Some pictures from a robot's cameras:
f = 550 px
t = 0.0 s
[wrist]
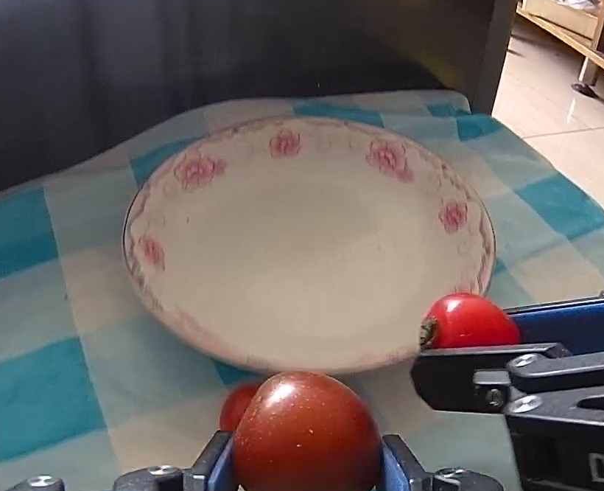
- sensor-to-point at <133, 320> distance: 10.5 inches
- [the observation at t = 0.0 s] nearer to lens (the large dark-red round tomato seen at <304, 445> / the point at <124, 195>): the large dark-red round tomato seen at <304, 445>
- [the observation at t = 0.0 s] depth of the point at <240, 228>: 11.9 inches
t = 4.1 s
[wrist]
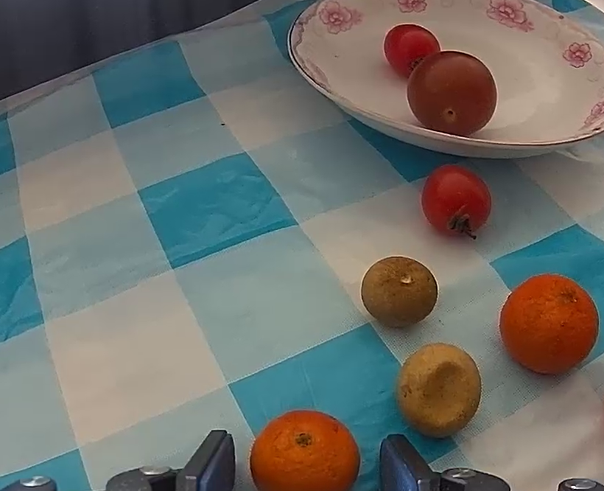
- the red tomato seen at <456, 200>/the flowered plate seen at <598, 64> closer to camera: the red tomato
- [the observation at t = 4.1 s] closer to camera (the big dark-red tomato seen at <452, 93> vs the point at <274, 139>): the big dark-red tomato seen at <452, 93>
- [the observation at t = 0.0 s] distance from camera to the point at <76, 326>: 10.2 inches
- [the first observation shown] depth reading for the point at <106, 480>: 7.9 inches
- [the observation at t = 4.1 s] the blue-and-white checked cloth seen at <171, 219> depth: 9.4 inches
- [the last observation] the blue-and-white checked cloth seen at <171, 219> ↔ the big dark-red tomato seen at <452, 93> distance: 5.5 inches
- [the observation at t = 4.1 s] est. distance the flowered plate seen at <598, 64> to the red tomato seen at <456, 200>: 6.0 inches
